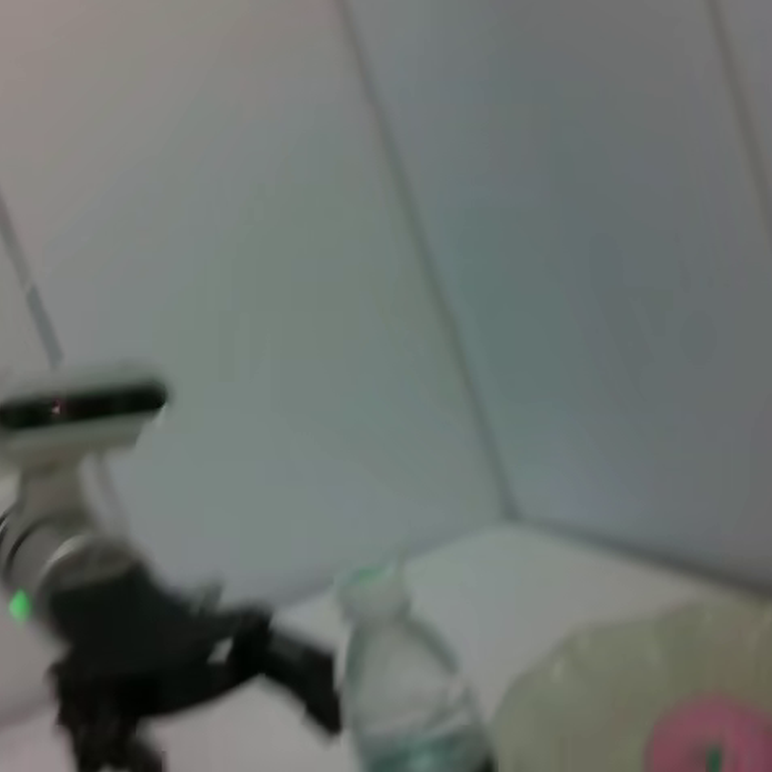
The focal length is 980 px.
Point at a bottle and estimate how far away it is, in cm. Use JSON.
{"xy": [413, 719], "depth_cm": 42.1}
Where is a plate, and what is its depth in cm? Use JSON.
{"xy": [578, 716], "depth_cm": 54.3}
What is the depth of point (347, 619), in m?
0.427
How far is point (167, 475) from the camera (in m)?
0.875
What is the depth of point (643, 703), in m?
0.554
